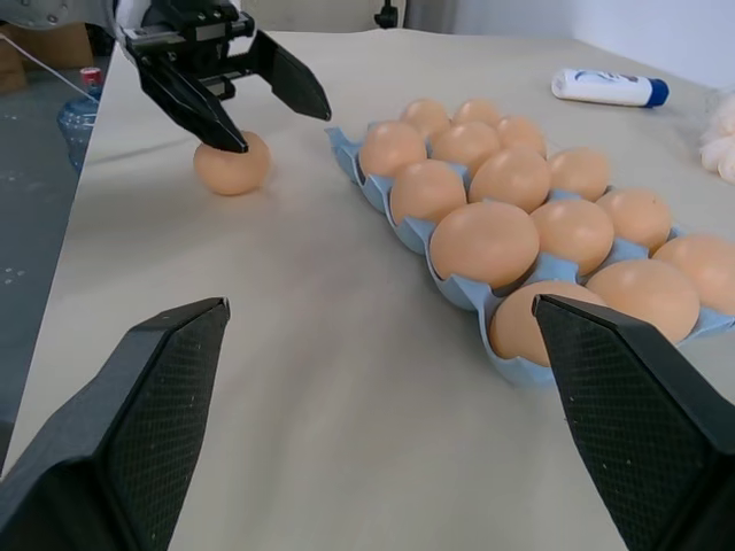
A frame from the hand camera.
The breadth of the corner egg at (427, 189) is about 0.040 m.
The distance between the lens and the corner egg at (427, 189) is 0.240 m.
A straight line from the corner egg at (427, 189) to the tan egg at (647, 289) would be 0.113 m long.
